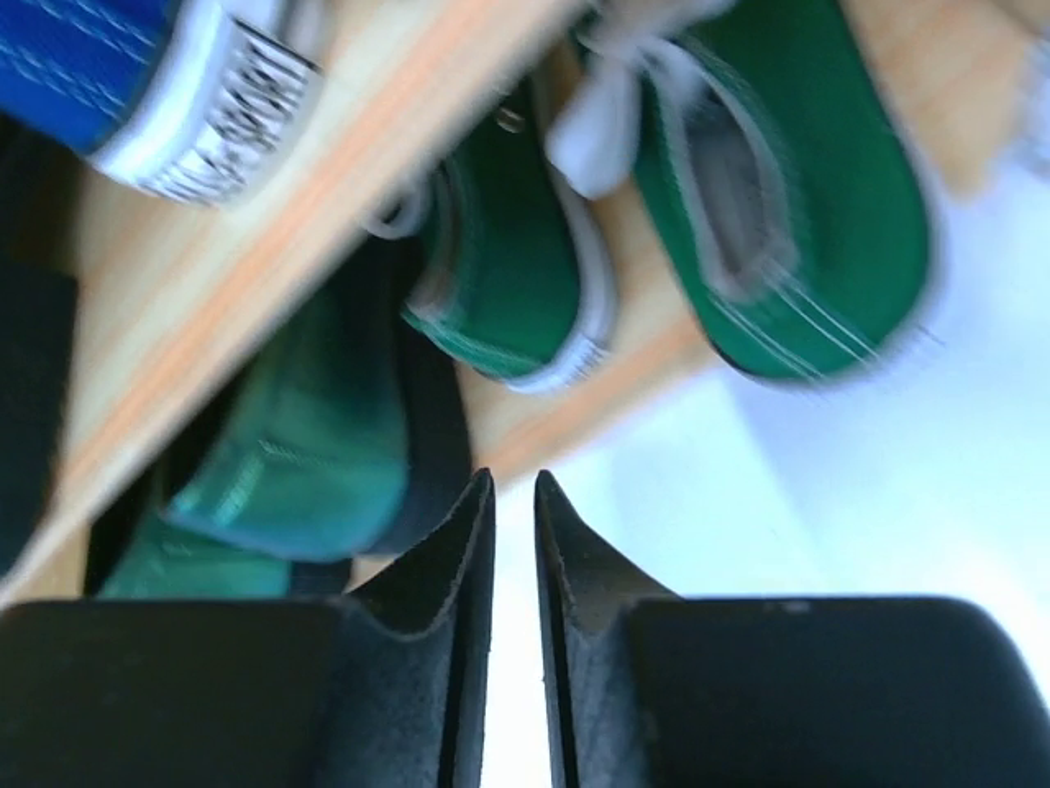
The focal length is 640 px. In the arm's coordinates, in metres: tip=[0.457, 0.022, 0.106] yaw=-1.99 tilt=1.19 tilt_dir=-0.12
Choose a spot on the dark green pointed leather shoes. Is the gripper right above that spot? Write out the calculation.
Dark green pointed leather shoes: pixel (304, 452)
Spot straight below the gripper: (676, 503)
Gap right in the picture ≈ -0.098 m
Gap up in the picture ≈ 0.018 m
Picture right, in the arm's axes = (cos(yaw), sin(yaw)) = (cos(-1.99), sin(-1.99)) = (-0.407, -0.913)
Picture up, in the arm's axes = (-sin(yaw), cos(yaw)) = (0.913, -0.407)
Move = gap right × picture right + gap up × picture up = -0.098 × (-0.407, -0.913) + 0.018 × (0.913, -0.407) = (0.056, 0.082) m
New position = tip + move = (0.457, 0.022) + (0.056, 0.082) = (0.513, 0.104) m
Distance to move = √(0.056² + 0.082²) = 0.099 m
Lined up (within 0.02 m)? 0.099 ≥ 0.02, so no
